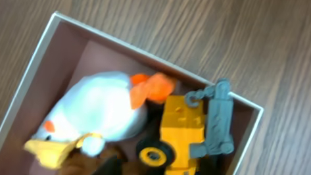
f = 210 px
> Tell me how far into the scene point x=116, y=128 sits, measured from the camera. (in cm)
about 19.9 cm
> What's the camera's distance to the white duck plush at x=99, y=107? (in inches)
about 7.8 in
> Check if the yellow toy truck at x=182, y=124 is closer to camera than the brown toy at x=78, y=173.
yes
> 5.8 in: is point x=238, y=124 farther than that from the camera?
yes
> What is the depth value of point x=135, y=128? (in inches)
about 8.2 in
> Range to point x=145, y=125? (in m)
about 0.225 m
